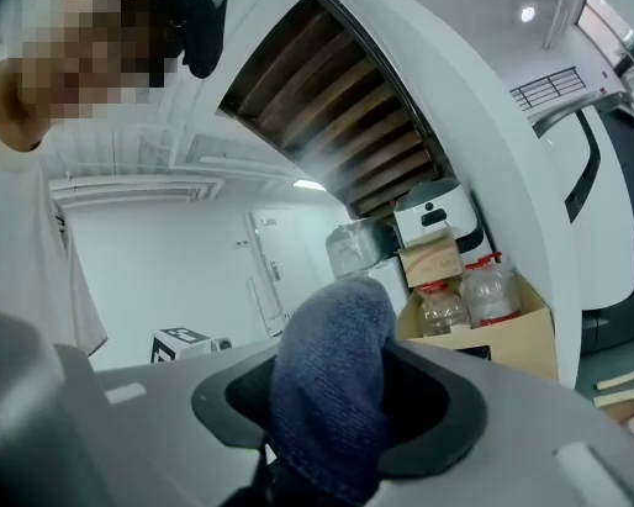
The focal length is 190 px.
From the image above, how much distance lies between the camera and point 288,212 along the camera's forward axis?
131.81 inches

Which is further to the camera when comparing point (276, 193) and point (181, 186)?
point (276, 193)

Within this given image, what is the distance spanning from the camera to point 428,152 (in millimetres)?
1575

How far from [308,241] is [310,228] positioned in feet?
0.911

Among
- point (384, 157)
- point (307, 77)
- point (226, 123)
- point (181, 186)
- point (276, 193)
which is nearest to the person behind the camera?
point (307, 77)

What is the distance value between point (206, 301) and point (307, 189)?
285.9 cm

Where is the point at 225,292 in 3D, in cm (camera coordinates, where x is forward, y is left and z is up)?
(229.2, 118.2, -50.7)

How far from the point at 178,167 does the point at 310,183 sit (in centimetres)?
203.8

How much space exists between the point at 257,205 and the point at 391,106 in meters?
2.392

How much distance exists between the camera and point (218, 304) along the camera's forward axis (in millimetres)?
2196

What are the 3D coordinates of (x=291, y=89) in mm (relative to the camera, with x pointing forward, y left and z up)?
(1250, 249, 1364)

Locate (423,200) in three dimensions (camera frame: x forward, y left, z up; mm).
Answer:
(1026, -666, 334)

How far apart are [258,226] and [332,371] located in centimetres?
299.6

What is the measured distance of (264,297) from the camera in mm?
2619

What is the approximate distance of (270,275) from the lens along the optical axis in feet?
9.083

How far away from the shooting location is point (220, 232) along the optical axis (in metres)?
2.467

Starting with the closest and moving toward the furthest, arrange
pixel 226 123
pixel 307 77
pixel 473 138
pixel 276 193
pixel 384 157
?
pixel 473 138
pixel 307 77
pixel 226 123
pixel 384 157
pixel 276 193

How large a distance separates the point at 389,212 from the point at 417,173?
0.637 meters

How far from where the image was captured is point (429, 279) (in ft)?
2.841

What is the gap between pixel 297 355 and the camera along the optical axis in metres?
0.070

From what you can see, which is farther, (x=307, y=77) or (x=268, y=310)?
(x=268, y=310)

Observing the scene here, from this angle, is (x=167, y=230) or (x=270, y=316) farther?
(x=270, y=316)

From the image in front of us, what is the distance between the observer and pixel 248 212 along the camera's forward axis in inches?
111.59
